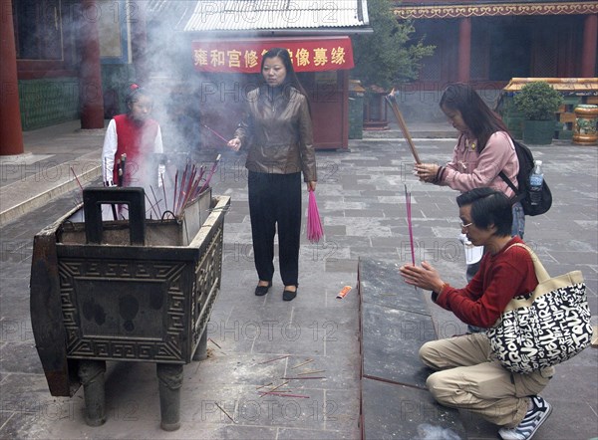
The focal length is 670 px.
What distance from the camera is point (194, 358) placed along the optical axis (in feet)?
13.7

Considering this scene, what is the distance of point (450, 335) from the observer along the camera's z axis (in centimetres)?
472

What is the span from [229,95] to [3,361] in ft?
29.7

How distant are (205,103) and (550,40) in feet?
41.3

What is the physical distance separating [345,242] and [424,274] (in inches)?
144

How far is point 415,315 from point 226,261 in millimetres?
2350

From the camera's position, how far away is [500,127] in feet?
13.1

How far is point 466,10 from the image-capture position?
18125 mm

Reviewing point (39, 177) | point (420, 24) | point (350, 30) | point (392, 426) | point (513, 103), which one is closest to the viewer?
point (392, 426)

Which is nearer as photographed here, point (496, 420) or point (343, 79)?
point (496, 420)

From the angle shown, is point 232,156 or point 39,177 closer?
point 39,177

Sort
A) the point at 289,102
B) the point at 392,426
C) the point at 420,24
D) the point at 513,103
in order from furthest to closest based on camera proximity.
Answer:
the point at 420,24, the point at 513,103, the point at 289,102, the point at 392,426

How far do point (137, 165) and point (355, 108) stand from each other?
35.0ft

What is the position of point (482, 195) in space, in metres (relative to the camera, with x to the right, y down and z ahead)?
(0.91, -0.12, 3.30)

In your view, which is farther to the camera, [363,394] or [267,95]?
[267,95]

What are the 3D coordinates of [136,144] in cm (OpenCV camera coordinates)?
(-127, -59, 522)

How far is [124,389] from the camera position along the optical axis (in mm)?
3811

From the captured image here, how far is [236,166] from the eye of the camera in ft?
39.3

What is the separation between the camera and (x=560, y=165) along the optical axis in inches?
477

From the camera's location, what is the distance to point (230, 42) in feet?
39.2

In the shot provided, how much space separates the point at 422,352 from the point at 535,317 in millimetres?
800

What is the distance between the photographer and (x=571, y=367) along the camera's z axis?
4301 millimetres

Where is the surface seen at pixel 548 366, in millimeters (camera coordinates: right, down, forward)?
(1217, 717, 3268)
